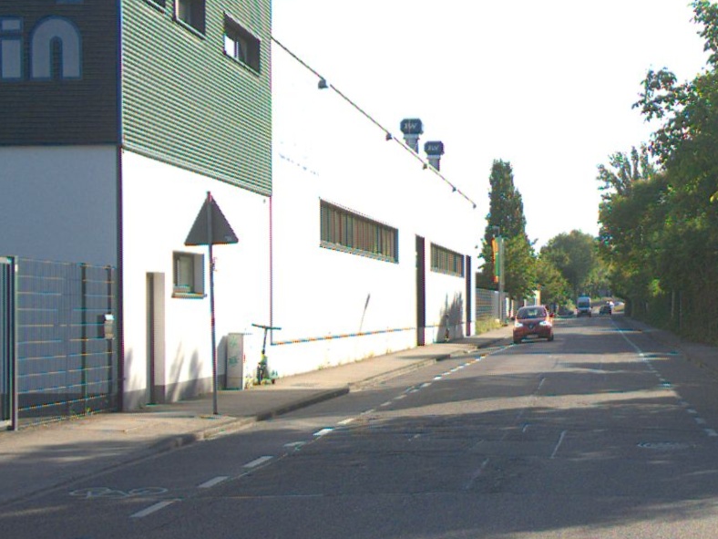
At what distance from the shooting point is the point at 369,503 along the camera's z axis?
12139 mm

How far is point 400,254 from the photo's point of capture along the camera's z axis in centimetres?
5347

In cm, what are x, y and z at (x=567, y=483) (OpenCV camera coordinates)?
(190, 187, 1332)

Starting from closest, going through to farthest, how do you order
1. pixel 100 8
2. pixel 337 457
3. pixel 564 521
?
pixel 564 521 < pixel 337 457 < pixel 100 8

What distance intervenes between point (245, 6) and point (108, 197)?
335 inches

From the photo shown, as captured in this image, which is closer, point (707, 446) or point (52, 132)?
point (707, 446)

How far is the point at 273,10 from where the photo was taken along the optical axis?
33003 millimetres

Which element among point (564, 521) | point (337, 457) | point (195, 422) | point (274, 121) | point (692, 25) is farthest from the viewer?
point (274, 121)

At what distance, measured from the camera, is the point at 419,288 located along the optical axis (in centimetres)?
6134

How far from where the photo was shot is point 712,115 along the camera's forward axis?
2611 centimetres

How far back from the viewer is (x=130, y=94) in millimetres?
23412

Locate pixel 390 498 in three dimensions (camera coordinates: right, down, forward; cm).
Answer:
(27, 184, 1243)

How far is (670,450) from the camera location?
16538mm

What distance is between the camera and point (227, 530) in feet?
35.8

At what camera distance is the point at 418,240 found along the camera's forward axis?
61.4m

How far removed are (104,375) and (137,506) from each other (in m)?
10.5

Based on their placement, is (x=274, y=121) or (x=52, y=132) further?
(x=274, y=121)

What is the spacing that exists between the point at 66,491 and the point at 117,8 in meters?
10.7

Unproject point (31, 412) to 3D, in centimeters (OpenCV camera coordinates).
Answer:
(-492, 208, 2306)

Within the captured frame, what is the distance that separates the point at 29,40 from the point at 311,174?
47.3ft

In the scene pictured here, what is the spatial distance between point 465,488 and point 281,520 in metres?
2.21

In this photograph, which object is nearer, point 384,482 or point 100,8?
point 384,482

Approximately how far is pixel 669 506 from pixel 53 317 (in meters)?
13.5
